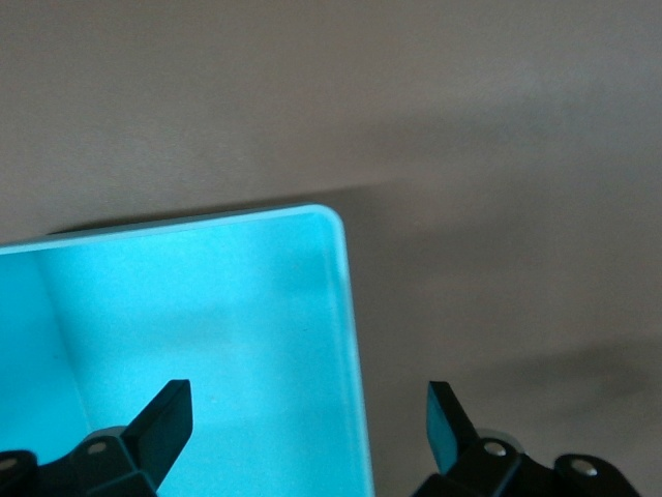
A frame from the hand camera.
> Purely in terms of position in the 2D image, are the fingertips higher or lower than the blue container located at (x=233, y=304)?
lower
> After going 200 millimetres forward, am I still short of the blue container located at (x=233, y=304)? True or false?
false
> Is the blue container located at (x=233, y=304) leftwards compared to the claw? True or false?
true
